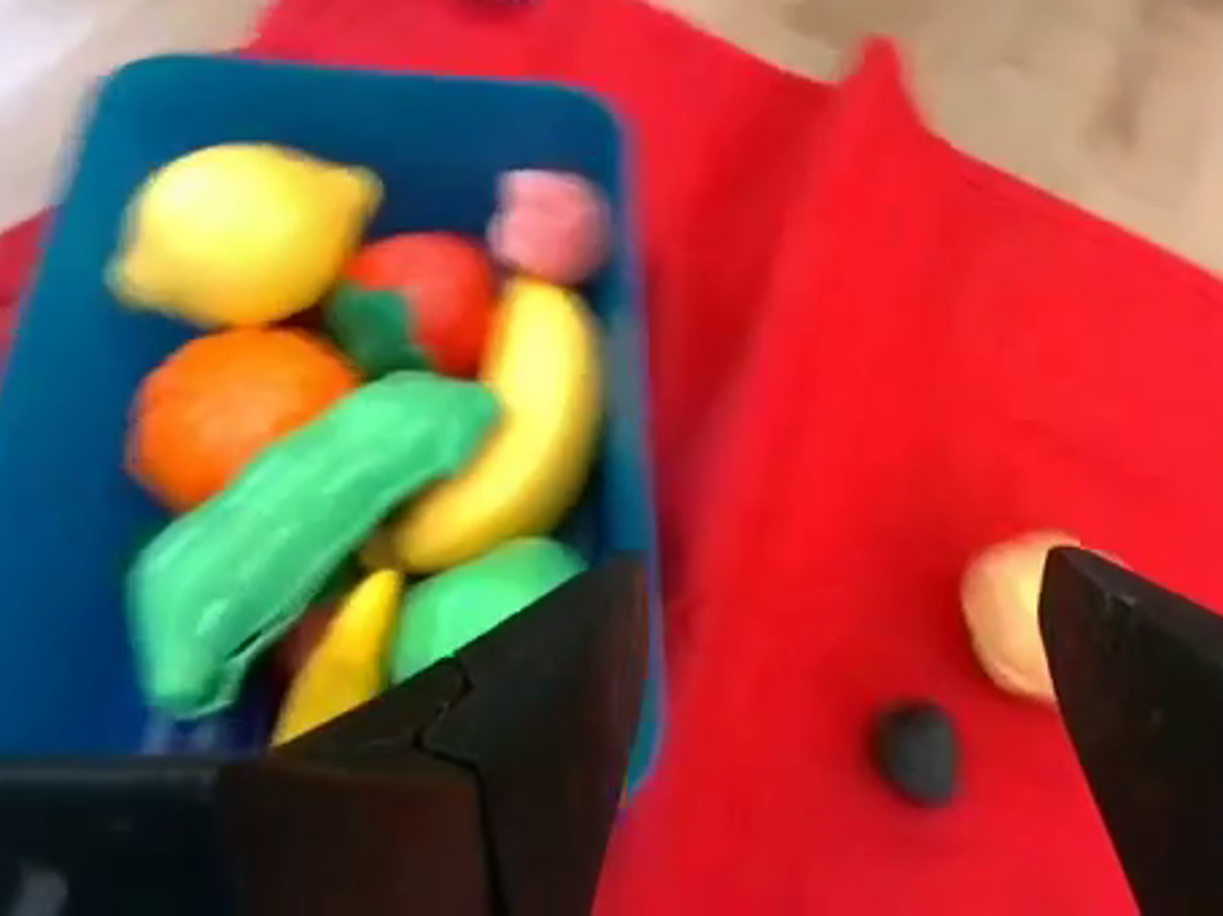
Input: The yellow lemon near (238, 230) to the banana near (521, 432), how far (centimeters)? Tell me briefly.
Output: Just about 8.1 cm.
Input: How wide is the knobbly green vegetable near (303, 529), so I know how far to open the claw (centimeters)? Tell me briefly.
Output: Something like 2.8 cm.
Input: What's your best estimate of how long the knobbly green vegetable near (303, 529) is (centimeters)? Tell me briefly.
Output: Around 8.3 cm long.
